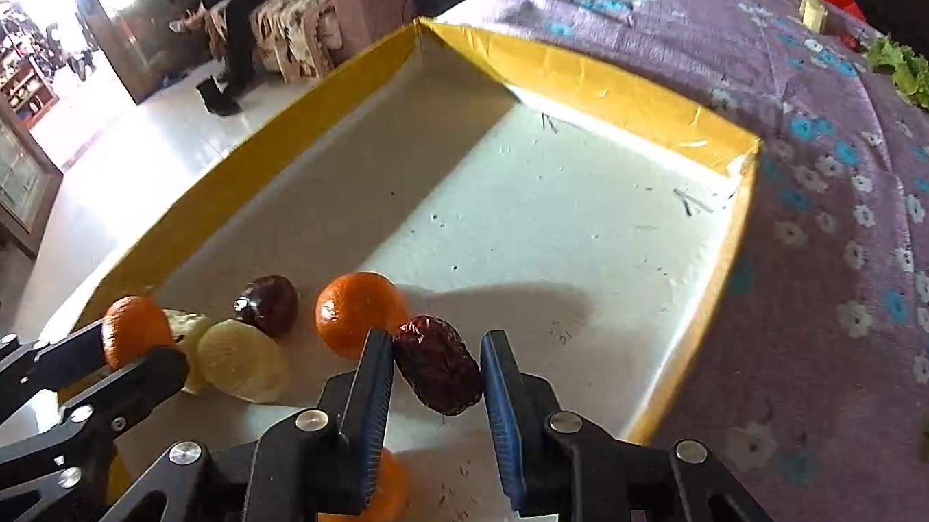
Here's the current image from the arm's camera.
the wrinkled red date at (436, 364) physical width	2.0 centimeters
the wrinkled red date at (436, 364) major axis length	3.2 centimeters
